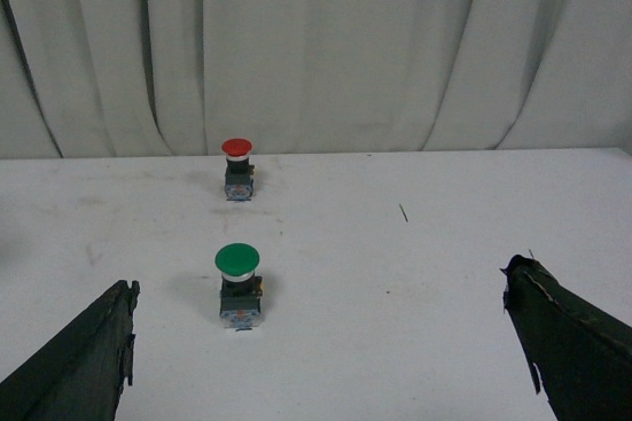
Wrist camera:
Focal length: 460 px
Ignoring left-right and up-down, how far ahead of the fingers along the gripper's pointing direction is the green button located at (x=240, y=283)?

8.6in

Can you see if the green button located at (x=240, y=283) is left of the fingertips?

yep

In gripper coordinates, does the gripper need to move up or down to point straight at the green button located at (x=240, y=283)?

down

